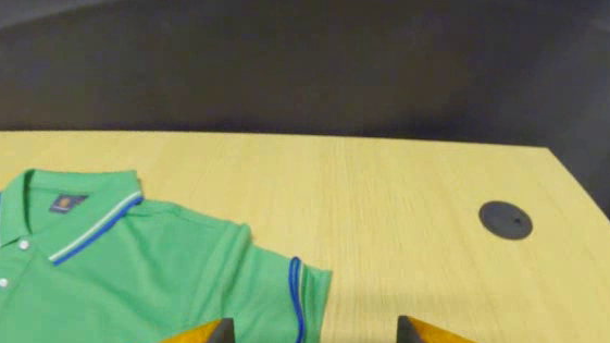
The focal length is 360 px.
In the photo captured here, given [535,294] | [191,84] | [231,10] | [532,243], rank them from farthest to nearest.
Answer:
[191,84] > [231,10] > [532,243] > [535,294]

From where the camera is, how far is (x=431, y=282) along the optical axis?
0.226 meters

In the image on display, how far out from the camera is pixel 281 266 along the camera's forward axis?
0.241 m

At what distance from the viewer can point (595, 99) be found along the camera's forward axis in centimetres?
32.7

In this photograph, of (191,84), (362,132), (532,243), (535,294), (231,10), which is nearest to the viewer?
(535,294)

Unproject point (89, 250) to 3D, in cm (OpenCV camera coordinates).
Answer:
(-17.2, 7.1, 23.3)

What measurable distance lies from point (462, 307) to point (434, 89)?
0.265 m

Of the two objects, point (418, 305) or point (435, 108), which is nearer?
point (418, 305)

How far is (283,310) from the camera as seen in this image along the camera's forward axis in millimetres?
208

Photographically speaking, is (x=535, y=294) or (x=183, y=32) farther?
(x=183, y=32)

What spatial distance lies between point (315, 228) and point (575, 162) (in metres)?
0.413

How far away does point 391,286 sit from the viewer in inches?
8.82

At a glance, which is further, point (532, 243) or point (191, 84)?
point (191, 84)

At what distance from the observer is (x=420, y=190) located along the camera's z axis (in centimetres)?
32.1

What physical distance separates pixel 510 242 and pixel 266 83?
0.997 ft

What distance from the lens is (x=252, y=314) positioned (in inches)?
8.07

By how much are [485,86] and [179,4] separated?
351 millimetres

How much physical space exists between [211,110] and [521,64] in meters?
0.367

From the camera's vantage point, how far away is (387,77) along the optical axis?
357mm

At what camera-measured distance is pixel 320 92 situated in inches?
14.73

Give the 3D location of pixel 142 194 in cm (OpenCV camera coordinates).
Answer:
(-15.4, 2.4, 30.6)

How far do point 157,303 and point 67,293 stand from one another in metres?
0.073

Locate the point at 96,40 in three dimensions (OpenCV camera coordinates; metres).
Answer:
(-0.248, -0.175, 0.330)
